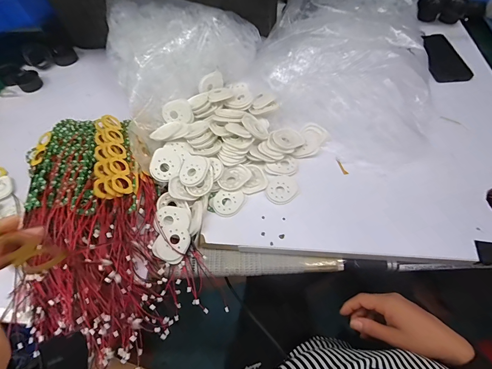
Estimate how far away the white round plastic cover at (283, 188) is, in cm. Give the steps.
Endpoints: (265, 190), (298, 190)
Actual size ≈ 5.6 cm
Size in the image = 298 - 265 = 33 px
Focal length ≈ 280 px
Distance from the camera = focal length * actual size / size in the image = 280 * 5.6 / 33 = 47.5 cm
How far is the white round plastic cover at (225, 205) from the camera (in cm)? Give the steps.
Endpoints: (209, 203), (243, 203)
Actual size ≈ 5.8 cm
Size in the image = 243 - 209 = 34 px
Distance from the camera = focal length * actual size / size in the image = 280 * 5.8 / 34 = 47.8 cm
